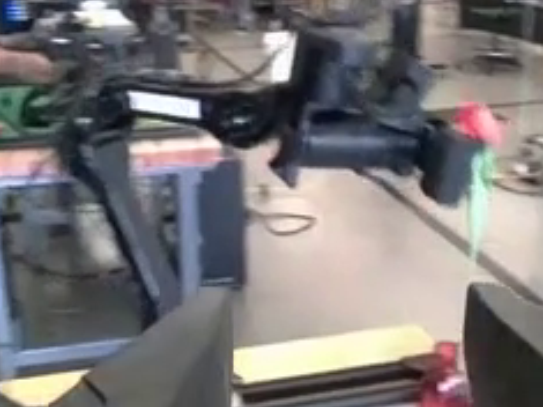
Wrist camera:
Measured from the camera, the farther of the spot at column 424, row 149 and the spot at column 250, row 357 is the spot at column 250, row 357.
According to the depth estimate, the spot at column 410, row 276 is 3.203 m from the camera.
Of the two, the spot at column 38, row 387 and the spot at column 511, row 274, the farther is the spot at column 511, row 274.
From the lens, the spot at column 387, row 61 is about 0.687 m away.
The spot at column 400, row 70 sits 0.692 m from the camera.
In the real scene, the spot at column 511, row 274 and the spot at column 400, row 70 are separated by 2.727 m, point to point.
